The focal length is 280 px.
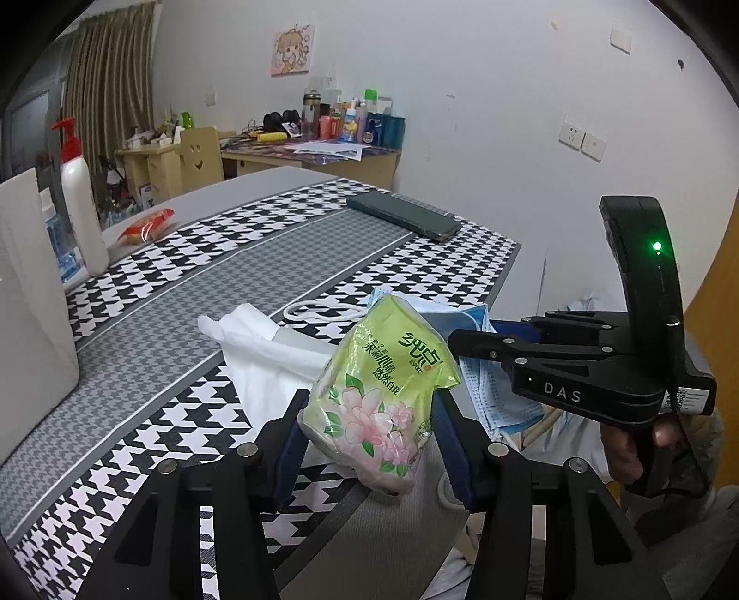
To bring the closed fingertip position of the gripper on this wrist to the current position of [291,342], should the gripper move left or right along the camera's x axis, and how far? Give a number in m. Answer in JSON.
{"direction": "left", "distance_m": 0.048}

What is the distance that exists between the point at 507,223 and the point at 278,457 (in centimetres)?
114.3

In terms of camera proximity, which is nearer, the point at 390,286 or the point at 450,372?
the point at 450,372

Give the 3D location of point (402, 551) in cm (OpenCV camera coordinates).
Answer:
(1.5, 11.0, 10.2)

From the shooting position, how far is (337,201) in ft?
1.34

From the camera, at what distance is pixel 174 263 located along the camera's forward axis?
24.4 cm

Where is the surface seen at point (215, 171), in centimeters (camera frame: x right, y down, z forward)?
(-58.0, -56.0, 83.3)

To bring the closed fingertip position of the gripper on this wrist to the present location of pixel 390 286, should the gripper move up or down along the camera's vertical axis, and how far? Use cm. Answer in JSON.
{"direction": "up", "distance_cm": 6.6}

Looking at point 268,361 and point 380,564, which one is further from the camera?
point 268,361

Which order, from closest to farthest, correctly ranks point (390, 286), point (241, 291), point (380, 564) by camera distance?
1. point (380, 564)
2. point (241, 291)
3. point (390, 286)

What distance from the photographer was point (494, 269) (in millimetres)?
319

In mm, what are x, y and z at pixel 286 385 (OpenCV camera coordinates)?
(-48, 36, 153)

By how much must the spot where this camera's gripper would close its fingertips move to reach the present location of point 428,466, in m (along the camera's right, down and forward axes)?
(0.032, 0.045, 0.008)

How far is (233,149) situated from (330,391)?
3.438ft

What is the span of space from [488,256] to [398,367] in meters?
0.29

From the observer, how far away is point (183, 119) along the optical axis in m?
1.55

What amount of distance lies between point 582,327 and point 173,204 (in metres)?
0.56

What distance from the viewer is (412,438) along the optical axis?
9.9cm

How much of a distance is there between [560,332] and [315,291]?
0.20 meters

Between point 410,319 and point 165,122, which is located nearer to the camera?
point 410,319

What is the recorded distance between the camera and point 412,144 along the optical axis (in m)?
0.99

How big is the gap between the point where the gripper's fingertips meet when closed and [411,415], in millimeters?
31

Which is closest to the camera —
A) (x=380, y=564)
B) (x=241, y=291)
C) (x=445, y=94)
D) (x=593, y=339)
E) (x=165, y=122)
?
(x=380, y=564)

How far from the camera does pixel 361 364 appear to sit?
0.10 meters

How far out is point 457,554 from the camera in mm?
104

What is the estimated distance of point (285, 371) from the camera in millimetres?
155

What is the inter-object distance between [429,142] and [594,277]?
855 millimetres
